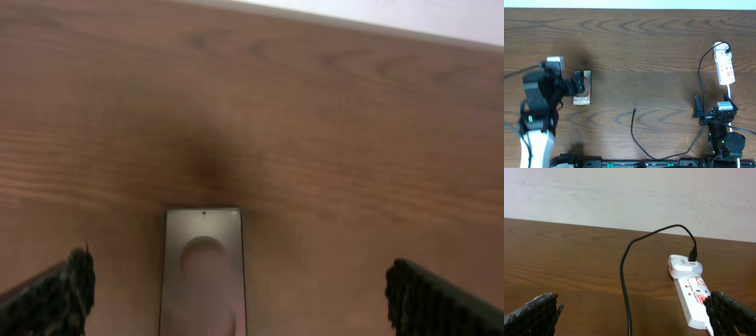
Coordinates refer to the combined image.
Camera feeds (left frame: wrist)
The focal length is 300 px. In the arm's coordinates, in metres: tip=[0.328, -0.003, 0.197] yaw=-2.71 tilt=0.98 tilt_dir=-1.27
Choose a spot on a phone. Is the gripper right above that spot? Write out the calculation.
Phone: at (204, 270)
Going straight down, the gripper lands at: (201, 315)
Error right in the image ≈ 0.000 m
Error up in the image ≈ 0.038 m
Image right, in the arm's axes = (cos(yaw), sin(yaw)) = (cos(-2.71), sin(-2.71)) = (-0.908, -0.418)
Image up, in the arm's axes = (-sin(yaw), cos(yaw)) = (0.418, -0.908)
Move = error right * image right + error up * image up = 0.000 * (-0.908, -0.418) + 0.038 * (0.418, -0.908) = (0.016, -0.035) m
Target = tip + move = (0.328, -0.003) + (0.016, -0.035) = (0.344, -0.038) m
Length of the move = sqrt(0.016^2 + (-0.035)^2) = 0.038 m
Lined up (within 0.02 m)? 0.038 >= 0.02, so no
